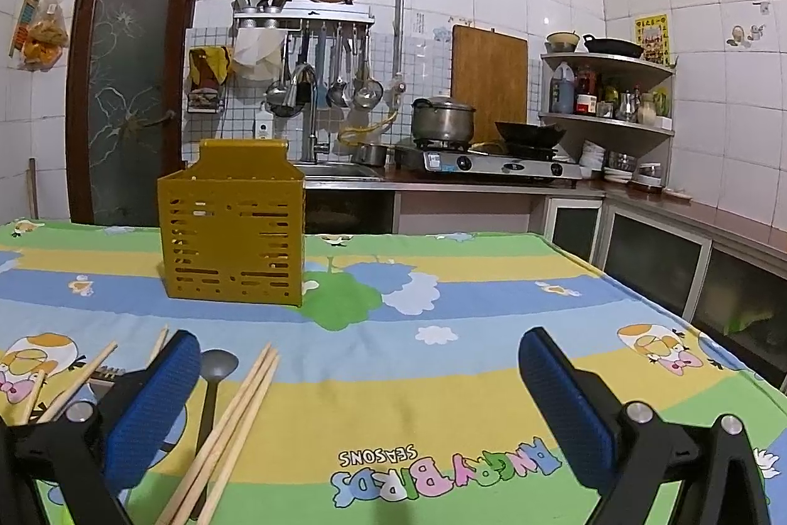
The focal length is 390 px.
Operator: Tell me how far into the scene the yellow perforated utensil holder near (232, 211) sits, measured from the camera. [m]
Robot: 0.368
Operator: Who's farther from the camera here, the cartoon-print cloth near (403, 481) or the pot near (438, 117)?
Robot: pot
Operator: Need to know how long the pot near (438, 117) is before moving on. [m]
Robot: 0.233
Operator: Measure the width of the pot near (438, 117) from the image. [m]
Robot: 0.163
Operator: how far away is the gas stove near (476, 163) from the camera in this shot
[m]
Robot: 1.289
